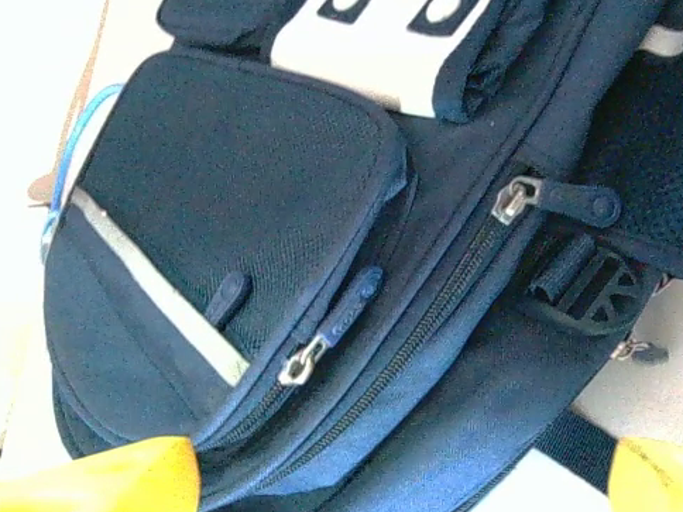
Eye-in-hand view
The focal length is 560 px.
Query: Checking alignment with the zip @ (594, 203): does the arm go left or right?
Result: right
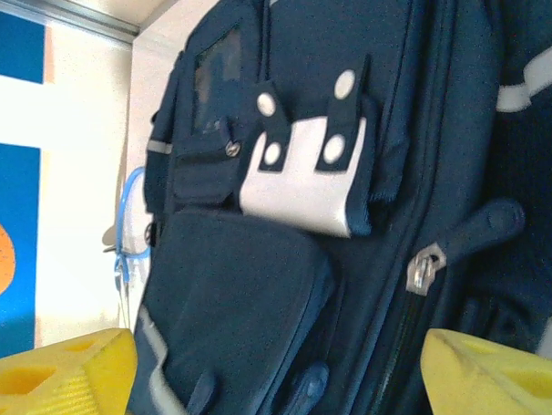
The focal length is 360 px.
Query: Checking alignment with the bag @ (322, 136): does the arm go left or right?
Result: right
